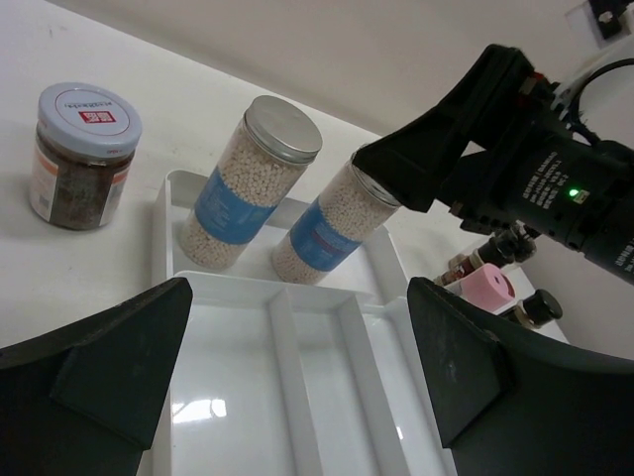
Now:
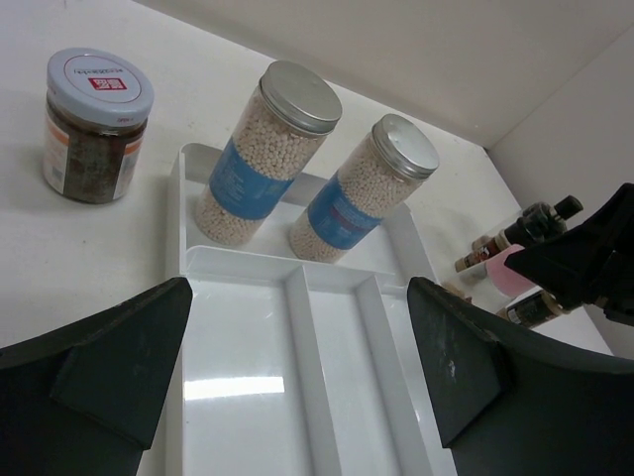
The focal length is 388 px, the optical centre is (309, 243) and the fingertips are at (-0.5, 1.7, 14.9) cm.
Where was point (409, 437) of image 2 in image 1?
[391, 455]
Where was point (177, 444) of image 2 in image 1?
[166, 467]
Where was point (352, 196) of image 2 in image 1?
[332, 221]
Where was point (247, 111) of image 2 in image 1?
[232, 142]
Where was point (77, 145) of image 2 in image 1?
[66, 175]
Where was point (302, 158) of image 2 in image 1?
[285, 186]
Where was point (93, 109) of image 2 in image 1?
[83, 142]
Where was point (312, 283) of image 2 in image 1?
[295, 304]
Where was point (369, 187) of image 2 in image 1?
[349, 213]
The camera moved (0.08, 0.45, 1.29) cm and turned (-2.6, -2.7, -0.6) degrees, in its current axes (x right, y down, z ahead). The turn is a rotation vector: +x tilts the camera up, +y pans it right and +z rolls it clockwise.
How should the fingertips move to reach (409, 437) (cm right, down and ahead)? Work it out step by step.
Match in image 1: (391, 455)
Lens distortion: small
With the camera's turn undone = (391, 455) rotated by (2.6, 2.7, 0.6) degrees = (406, 436)
Disparity in x = 406 - 409 = -3 px, too small to triangulate
Depth ~ 30.3 cm
Right of the camera ~ 7.9 cm
Down from the camera ~ 15.3 cm
Offset = (right, down, depth) - fingertips = (7.9, 15.3, 30.3) - (-0.5, 1.7, 14.9) = (8.4, 13.6, 15.4) cm
Between the fingers? no
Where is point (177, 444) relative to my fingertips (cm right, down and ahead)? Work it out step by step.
Match in image 1: (166, 467)
Lens distortion: small, but the parallax is too slight for a reliable depth
Depth ~ 21.0 cm
Right of the camera = (x - centre x) * depth / focal length = (177 - 309) * 21.0 / 388 = -7.1 cm
Down from the camera = (y - centre y) * depth / focal length = (444 - 243) * 21.0 / 388 = 10.9 cm
Offset = (right, down, depth) - fingertips = (-7.1, 10.9, 21.0) - (-0.5, 1.7, 14.9) = (-6.6, 9.2, 6.1) cm
Between the fingers? no
